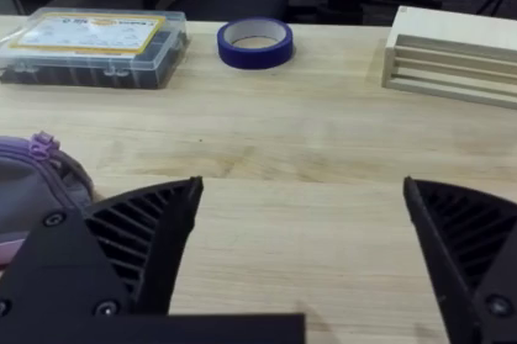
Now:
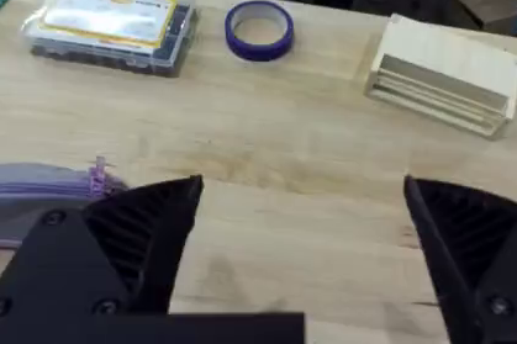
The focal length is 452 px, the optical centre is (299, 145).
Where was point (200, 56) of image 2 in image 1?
[190, 70]
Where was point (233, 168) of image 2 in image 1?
[231, 163]
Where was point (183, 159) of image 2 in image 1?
[168, 159]
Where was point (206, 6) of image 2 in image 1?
[198, 33]
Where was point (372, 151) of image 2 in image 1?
[403, 134]
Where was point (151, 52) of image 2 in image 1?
[132, 57]
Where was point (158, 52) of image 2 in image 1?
[140, 56]
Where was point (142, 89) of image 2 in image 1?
[122, 101]
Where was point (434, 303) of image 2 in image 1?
out of view
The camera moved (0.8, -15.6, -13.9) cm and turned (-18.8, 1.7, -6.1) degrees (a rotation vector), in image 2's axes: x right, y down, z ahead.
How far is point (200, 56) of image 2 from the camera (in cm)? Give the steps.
Match in image 1: (190, 70)
Lens distortion: small
Without the rotation = (190, 70) rotated by (18.8, -1.7, 6.1) degrees = (179, -113)
Disparity in y = -113 - 56 = -169 px
Pixels from centre = -113 - 145 = -258 px
Depth = (focal length * move down - pixels from centre * move ahead) / disparity = (452 * (-15.6) - (-258) * (-13.9)) / (-169) = (-7051.2 - 3586.2) / (-169) = -10637.4 / (-169) = 62.9 cm
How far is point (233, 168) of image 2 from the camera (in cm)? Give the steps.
Match in image 1: (231, 163)
Lens distortion: small
Without the rotation = (231, 163) rotated by (18.8, -1.7, 6.1) degrees = (220, 2)
Disparity in y = 2 - 168 = -166 px
Pixels from centre = 2 - 145 = -143 px
Depth = (focal length * move down - pixels from centre * move ahead) / disparity = (452 * (-15.6) - (-143) * (-13.9)) / (-166) = (-7051.2 - 1987.7) / (-166) = -9038.9 / (-166) = 54.5 cm
